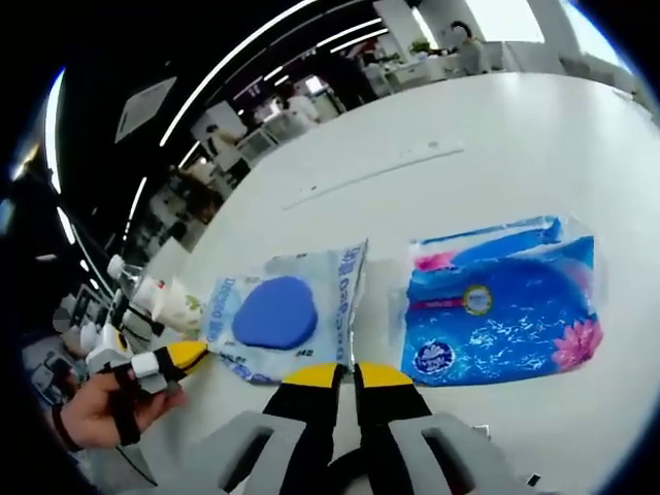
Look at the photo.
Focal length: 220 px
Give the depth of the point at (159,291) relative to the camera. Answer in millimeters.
235 mm
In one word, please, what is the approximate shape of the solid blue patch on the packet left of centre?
Oval
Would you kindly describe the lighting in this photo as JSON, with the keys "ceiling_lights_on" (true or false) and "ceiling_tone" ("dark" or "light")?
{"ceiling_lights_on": true, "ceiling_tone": "dark"}
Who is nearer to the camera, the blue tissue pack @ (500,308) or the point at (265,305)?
The blue tissue pack @ (500,308)
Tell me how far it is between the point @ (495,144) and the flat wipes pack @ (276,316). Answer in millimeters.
317 mm
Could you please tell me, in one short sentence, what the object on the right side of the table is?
It is a blue plastic packet with pink flowers printed on it.
